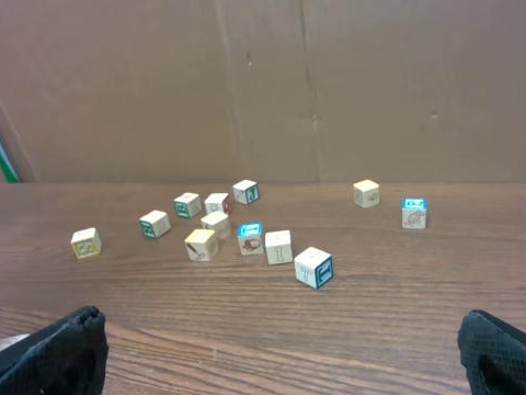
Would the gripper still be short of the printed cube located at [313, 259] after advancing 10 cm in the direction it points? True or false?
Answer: True.
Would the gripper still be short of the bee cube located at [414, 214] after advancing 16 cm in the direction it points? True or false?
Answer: True.
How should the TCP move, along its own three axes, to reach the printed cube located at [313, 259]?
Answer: Move 2.4 cm right, 15.4 cm down and 25.5 cm forward.
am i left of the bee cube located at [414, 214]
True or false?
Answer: True.
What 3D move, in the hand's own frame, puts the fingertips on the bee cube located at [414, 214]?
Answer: The TCP reaches the bee cube located at [414, 214] after a tool-frame translation of 16.0 cm right, 14.4 cm down and 34.3 cm forward.
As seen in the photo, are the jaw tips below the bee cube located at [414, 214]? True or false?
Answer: True.
